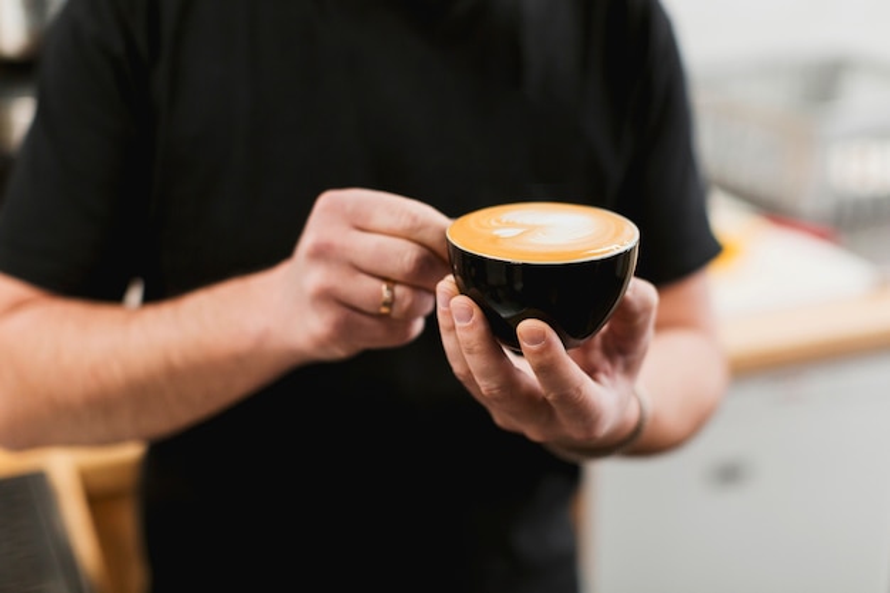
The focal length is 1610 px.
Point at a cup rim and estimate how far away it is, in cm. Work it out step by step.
Location: (552, 260)
Edge pixels: (445, 235), (639, 238)
Apparent size = √((639 − 445)² + (238 − 235)²) = 194 px
True size ≈ 10.0 cm
Depth = focal length × true size ÷ apparent size = 1610 × 10.0 ÷ 194 = 83.0 cm
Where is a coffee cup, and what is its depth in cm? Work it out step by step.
Location: (543, 266)
Edge pixels: (451, 260), (633, 270)
Apparent size = √((633 − 451)² + (270 − 260)²) = 182 px
True size ≈ 9.5 cm
Depth = focal length × true size ÷ apparent size = 1610 × 9.5 ÷ 182 = 84.0 cm
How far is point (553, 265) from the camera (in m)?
0.823
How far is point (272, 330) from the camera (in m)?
0.986
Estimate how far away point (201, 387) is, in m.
1.037
